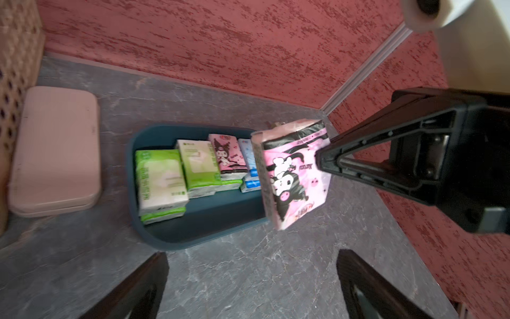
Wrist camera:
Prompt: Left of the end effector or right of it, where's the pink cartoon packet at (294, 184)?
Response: Right

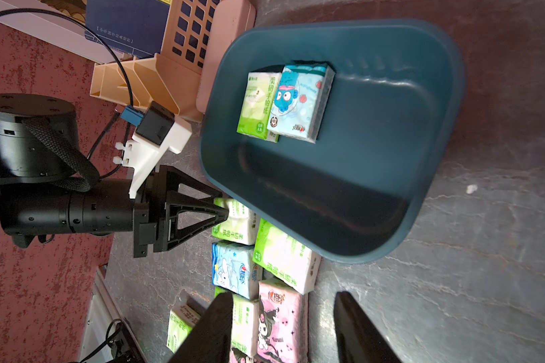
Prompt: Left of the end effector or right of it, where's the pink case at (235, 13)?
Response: Left

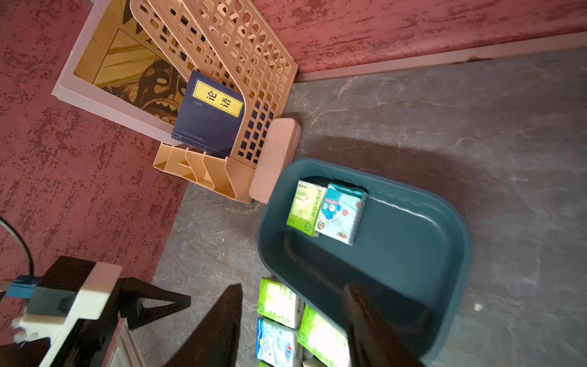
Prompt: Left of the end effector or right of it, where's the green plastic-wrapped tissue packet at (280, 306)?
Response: Left

